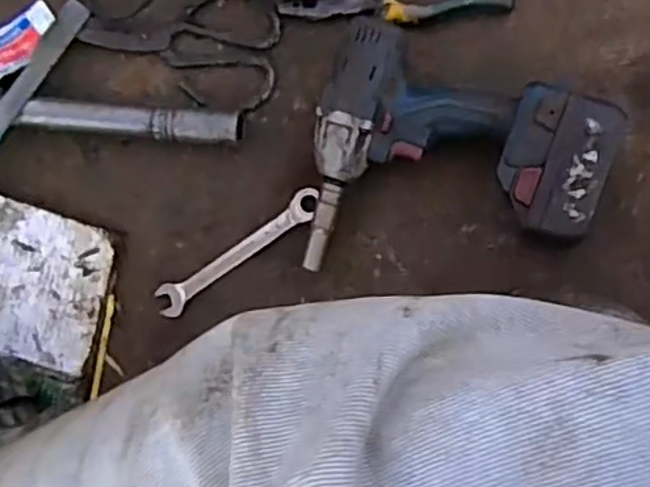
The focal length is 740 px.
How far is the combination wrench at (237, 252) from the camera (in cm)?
67.1
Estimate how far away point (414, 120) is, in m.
0.57
